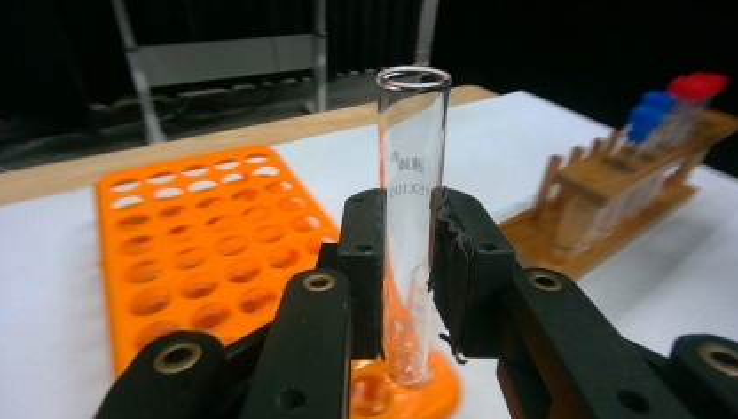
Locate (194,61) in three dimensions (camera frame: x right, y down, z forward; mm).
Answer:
(-703, -596, 1549)

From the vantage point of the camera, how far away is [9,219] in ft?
0.968

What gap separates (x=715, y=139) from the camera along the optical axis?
31.8 cm

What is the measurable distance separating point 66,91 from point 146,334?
1.569 meters

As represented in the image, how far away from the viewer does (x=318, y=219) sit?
0.807ft

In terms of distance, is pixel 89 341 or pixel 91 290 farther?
pixel 91 290

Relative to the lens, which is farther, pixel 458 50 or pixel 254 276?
pixel 458 50

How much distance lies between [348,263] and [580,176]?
0.694ft

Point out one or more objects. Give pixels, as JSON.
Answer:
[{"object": "clear glass test tube", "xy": [410, 219]}]

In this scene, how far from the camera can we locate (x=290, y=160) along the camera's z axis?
39.2 centimetres

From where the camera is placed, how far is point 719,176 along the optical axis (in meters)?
0.434

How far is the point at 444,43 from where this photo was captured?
148.7 centimetres

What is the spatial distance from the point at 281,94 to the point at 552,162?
2.057 metres

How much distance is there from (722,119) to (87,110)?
1.692 m

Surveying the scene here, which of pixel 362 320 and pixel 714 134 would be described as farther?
pixel 714 134

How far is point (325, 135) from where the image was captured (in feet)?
1.447

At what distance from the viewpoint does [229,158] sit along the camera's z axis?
0.968ft

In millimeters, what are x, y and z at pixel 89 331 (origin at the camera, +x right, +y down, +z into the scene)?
(-162, 71, 223)
